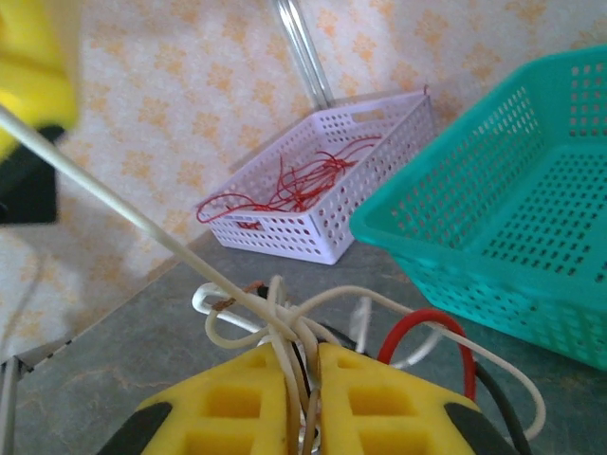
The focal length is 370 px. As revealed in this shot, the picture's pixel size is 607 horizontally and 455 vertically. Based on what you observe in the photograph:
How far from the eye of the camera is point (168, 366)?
0.41 meters

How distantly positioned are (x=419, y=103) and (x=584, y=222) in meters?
0.28

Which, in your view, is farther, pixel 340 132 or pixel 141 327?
pixel 340 132

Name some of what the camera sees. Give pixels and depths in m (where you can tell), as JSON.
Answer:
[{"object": "teal basket", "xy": [493, 218], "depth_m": 0.379}, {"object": "cables", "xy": [285, 327]}, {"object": "black wire", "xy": [499, 398]}]

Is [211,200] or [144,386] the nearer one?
[144,386]

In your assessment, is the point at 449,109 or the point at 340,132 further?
the point at 340,132

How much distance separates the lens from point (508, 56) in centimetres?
49.6

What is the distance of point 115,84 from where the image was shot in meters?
0.60

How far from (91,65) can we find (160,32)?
0.415 ft

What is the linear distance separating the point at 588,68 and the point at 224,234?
1.605 ft

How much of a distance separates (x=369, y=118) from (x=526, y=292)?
1.737 ft

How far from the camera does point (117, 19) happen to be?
0.58 m

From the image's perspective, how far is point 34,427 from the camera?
1.361 feet

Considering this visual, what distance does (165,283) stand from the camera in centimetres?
57.5

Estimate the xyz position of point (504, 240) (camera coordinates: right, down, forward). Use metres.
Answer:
(0.188, 0.015, 0.353)

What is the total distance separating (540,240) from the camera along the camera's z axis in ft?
1.10

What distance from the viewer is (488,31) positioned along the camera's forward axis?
1.631 feet

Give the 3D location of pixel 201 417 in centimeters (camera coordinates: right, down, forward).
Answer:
(-1.8, 3.2, 6.1)
